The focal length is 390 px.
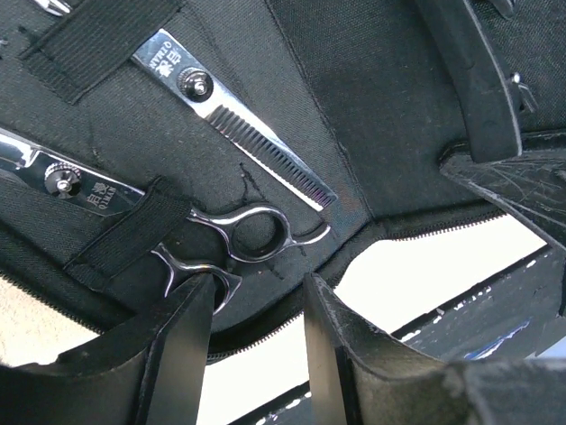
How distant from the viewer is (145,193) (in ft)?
0.396

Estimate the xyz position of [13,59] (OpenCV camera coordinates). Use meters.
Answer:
(-0.065, -0.037, 0.092)

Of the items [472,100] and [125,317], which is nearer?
[472,100]

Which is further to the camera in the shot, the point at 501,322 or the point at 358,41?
the point at 501,322

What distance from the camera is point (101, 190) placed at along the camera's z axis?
11.3 centimetres

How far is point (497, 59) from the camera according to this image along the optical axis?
9.6 cm

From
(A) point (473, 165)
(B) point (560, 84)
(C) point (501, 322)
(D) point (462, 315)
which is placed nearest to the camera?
(B) point (560, 84)

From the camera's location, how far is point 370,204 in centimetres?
16.8

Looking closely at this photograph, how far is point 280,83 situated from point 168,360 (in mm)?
92

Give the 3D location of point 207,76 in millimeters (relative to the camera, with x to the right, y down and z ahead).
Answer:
(-22, -39, 112)

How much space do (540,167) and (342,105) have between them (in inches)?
2.50

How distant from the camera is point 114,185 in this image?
0.375ft

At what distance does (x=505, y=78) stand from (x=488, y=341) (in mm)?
255

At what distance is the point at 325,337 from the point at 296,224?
2.95 inches

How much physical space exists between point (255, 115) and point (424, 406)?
4.10 inches

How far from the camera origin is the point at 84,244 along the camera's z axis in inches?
4.64

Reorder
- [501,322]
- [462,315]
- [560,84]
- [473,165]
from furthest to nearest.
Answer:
[501,322], [462,315], [473,165], [560,84]

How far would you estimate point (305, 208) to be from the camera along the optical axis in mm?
156

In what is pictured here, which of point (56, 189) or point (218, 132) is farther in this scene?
point (218, 132)

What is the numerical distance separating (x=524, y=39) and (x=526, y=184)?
45 millimetres

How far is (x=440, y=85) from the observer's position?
11.5 cm

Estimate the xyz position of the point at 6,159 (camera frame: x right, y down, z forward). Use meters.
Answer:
(-0.071, -0.014, 0.098)

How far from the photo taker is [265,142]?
0.133 m
